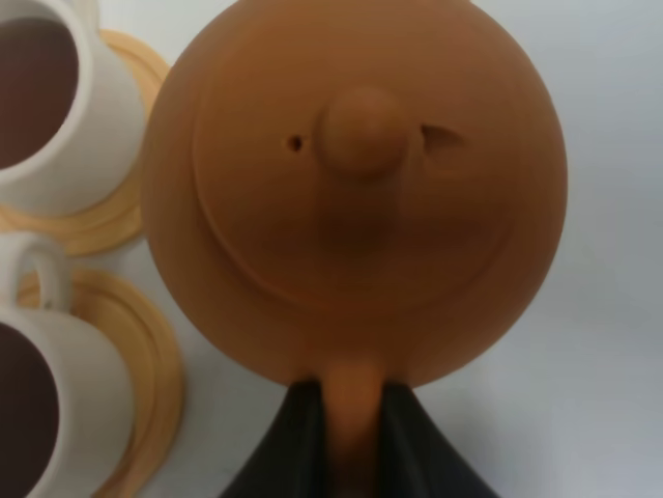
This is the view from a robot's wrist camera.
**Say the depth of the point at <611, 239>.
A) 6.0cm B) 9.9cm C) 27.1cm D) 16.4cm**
D)

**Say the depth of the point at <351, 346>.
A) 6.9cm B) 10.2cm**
B)

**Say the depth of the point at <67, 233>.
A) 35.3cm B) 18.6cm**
B)

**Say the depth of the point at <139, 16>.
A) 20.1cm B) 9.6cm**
A)

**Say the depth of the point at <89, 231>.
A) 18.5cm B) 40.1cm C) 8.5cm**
A)

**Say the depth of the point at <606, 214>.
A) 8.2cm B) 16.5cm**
B)

